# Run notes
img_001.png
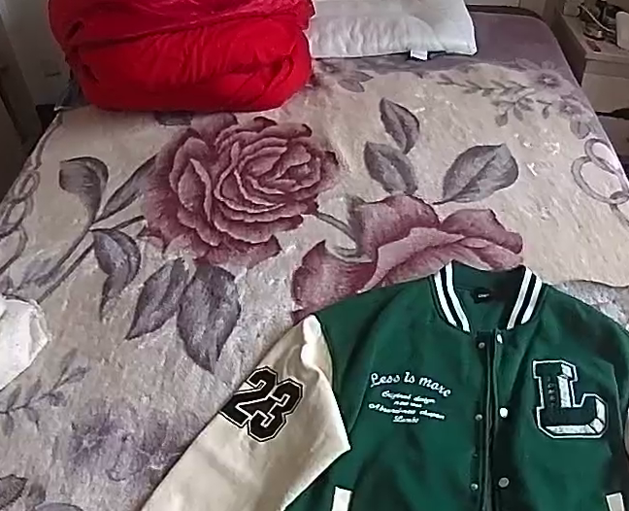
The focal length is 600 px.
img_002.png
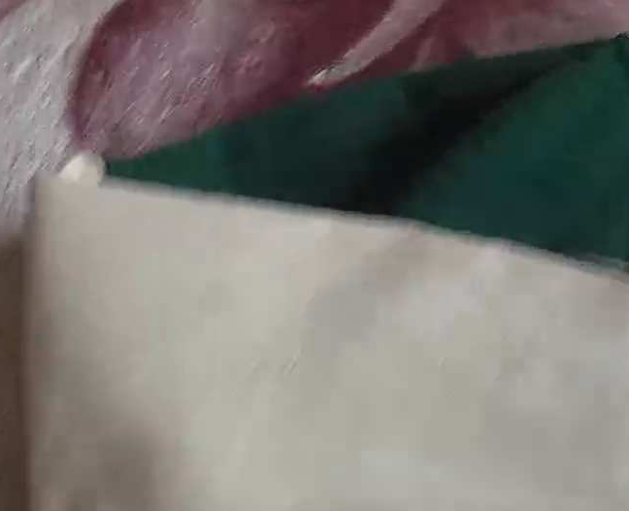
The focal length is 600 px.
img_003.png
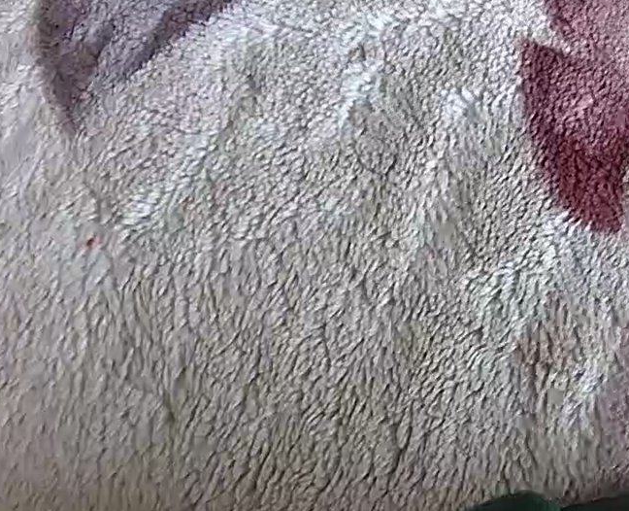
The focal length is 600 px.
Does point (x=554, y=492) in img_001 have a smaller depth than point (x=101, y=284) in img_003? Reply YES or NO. NO
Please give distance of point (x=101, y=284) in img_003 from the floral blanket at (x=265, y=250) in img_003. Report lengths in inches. 1.9
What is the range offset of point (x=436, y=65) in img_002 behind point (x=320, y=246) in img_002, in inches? 1.7
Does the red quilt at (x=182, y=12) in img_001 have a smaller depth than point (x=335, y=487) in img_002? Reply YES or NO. NO
